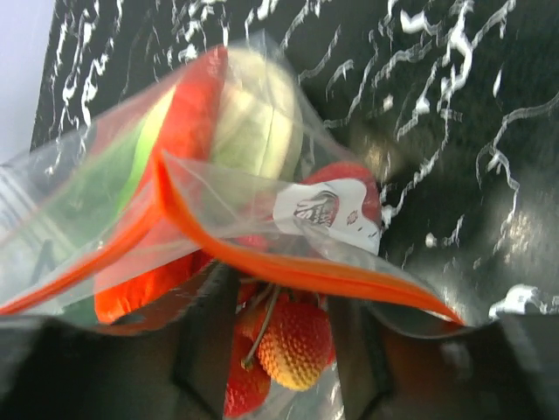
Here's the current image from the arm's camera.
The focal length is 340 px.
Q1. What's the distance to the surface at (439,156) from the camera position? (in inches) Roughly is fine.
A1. Estimated at 8 inches.

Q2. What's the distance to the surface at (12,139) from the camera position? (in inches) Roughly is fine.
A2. Estimated at 19 inches.

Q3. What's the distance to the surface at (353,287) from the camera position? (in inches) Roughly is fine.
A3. Estimated at 4 inches.

